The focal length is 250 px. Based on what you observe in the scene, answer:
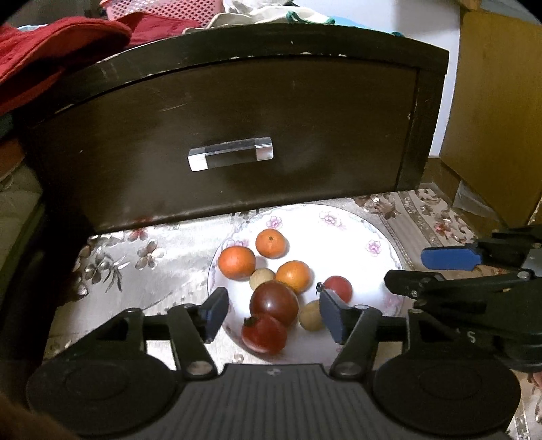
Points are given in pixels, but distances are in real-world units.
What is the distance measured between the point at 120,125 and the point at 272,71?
6.55 inches

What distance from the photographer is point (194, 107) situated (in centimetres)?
22.0

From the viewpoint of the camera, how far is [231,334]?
181 mm

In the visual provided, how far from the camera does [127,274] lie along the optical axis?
0.262 metres

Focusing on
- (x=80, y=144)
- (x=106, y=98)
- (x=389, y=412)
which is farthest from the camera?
(x=80, y=144)

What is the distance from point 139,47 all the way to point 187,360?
0.823ft

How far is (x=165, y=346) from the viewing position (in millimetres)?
203

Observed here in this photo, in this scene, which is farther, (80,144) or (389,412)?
(80,144)

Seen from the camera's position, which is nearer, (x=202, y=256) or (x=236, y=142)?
(x=236, y=142)

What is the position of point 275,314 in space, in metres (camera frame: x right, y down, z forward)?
(0.002, 0.061, 0.186)

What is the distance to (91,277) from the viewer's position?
0.846 ft

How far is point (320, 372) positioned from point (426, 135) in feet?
1.091

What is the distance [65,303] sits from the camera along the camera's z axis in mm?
228

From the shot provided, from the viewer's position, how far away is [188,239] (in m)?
0.294

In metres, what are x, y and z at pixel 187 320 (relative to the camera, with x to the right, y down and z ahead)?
(-0.032, 0.032, 0.088)

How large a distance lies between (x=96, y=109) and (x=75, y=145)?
54mm

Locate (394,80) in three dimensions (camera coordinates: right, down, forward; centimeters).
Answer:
(13.7, -17.3, 21.9)

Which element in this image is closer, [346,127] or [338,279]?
[338,279]

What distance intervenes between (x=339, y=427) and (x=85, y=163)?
1.081ft

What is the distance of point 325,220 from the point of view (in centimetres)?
27.5

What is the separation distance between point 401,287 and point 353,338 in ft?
0.326

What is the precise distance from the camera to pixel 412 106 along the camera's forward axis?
0.798 ft

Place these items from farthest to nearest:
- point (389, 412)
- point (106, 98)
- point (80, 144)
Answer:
point (80, 144), point (106, 98), point (389, 412)
